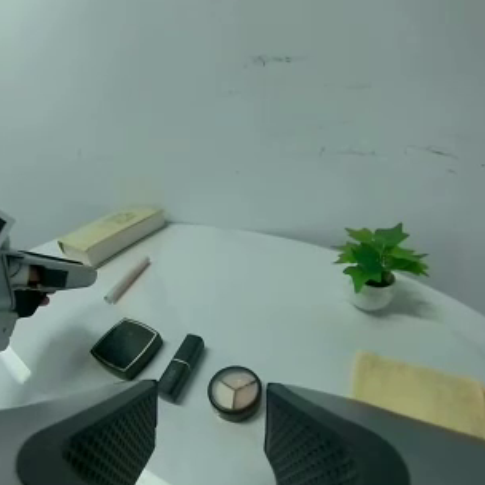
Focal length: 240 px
The square black gold-edged compact seen at (125,351) measures 6.5 cm across.
The depth of the square black gold-edged compact seen at (125,351) is 25.5 cm.
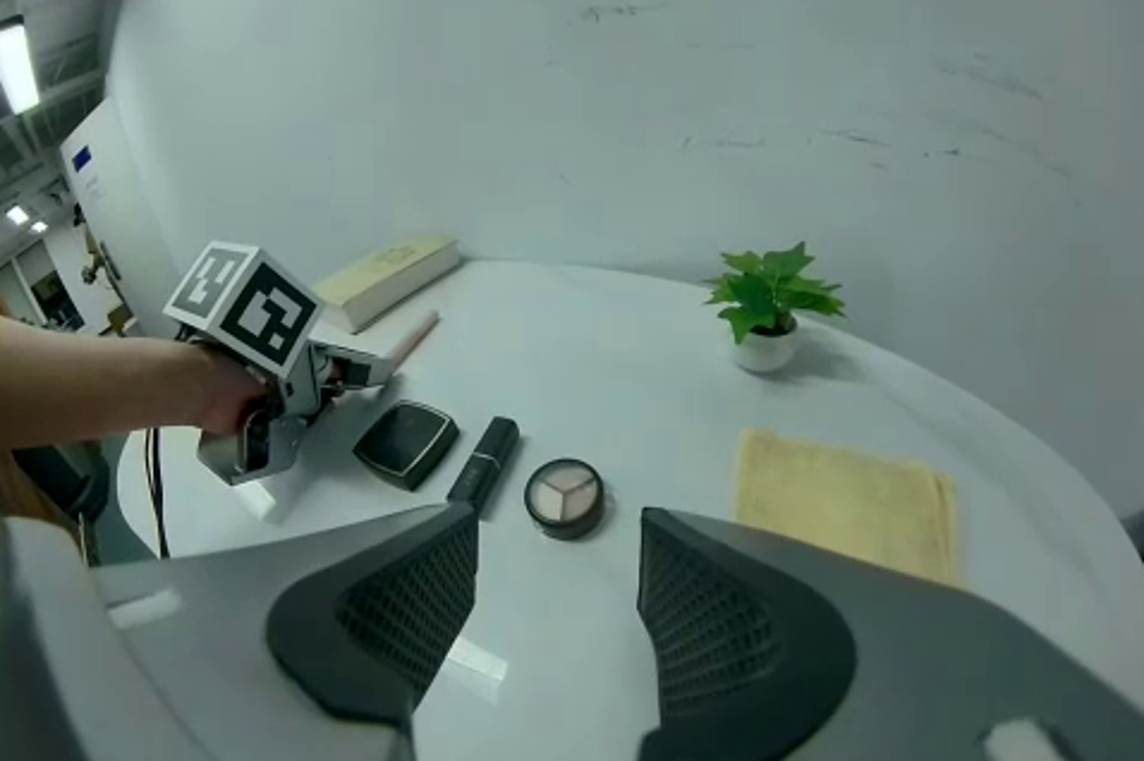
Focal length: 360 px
The round compact seen at (561,494) measures 4.9 cm across.
The depth of the square black gold-edged compact seen at (408,439) is 26.2 cm.
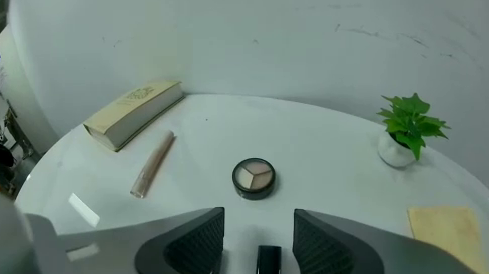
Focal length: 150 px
The depth of the round compact is 17.1 cm.
